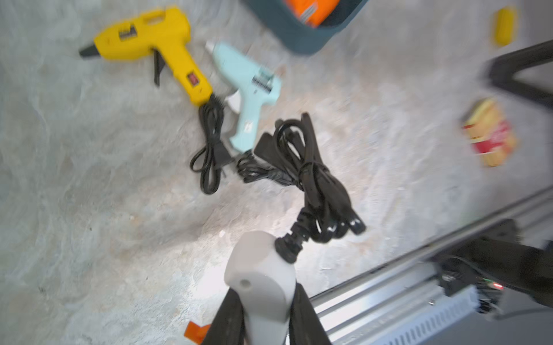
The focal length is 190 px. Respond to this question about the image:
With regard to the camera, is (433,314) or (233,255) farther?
(433,314)

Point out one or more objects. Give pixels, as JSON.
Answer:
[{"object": "cord", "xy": [314, 185]}]

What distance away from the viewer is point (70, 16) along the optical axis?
9.15 inches

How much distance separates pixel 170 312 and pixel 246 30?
37.3cm

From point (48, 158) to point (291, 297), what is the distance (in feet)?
1.023

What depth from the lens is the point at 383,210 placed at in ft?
1.043

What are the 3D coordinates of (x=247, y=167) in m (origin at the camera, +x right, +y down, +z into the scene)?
(-0.029, -0.017, 0.265)

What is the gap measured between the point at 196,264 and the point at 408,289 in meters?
0.341

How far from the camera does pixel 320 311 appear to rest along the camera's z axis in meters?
0.289

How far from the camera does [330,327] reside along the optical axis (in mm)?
291

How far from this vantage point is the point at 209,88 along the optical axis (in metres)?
0.247

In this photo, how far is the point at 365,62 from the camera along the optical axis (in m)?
0.313

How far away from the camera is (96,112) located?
0.236 meters

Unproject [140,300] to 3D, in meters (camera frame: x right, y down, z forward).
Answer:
(-0.161, 0.141, 0.242)

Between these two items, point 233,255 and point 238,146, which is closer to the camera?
point 233,255

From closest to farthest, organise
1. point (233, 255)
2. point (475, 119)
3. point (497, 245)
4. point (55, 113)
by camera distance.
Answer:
point (233, 255), point (55, 113), point (497, 245), point (475, 119)

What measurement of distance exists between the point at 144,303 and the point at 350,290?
11.38 inches

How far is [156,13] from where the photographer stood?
0.235 metres
